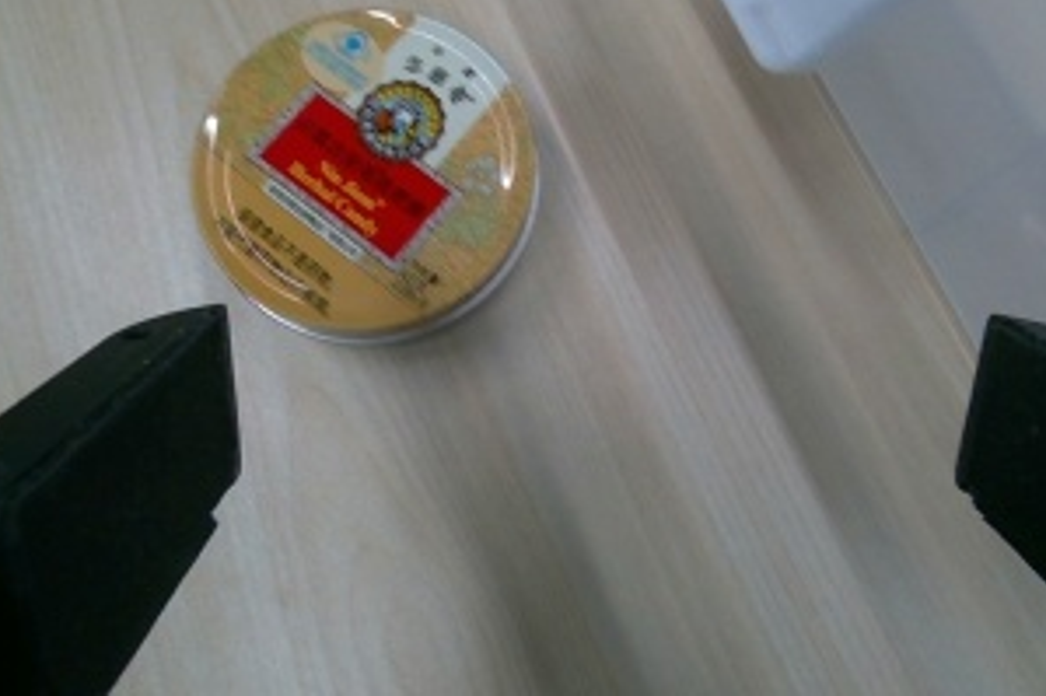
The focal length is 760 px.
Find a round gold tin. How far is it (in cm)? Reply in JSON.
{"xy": [365, 166], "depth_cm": 15.3}
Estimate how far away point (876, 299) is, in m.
0.170
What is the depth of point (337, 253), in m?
0.148
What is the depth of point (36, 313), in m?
0.169
